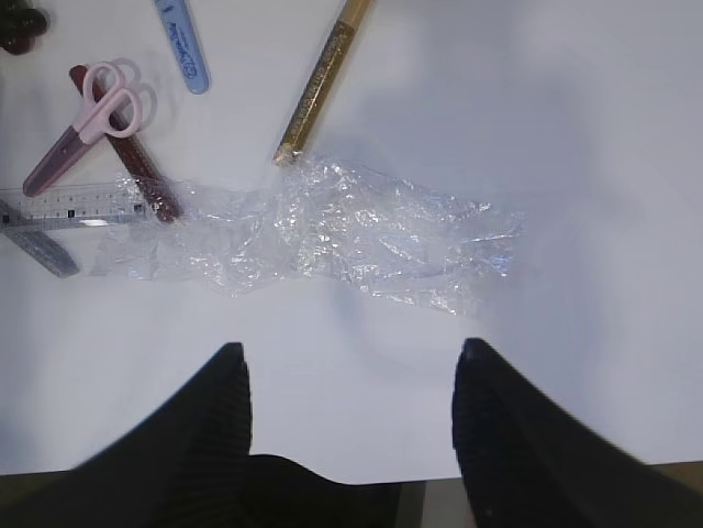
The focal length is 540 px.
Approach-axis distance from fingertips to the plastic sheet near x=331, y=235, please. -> 22.8 centimetres
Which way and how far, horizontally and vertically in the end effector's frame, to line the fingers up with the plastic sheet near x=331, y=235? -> 0.8 centimetres to the left / 7.0 centimetres down
